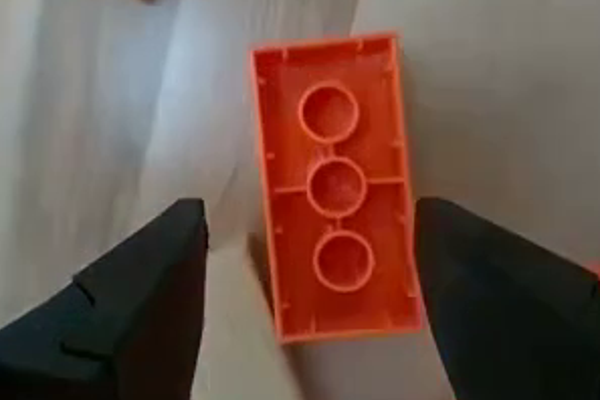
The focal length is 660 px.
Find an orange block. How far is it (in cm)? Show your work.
Position in the image: (326, 81)
Endpoints: (323, 41), (350, 335)
Size in pixels = √((350 − 323)² + (335 − 41)²) = 295 px
Real size ≈ 6.4 cm
Distance from the camera = focal length × real size ÷ size in pixels = 660 × 6.4 ÷ 295 = 14.3 cm
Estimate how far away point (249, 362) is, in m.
0.165
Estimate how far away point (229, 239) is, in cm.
16.6
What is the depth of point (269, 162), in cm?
14.5
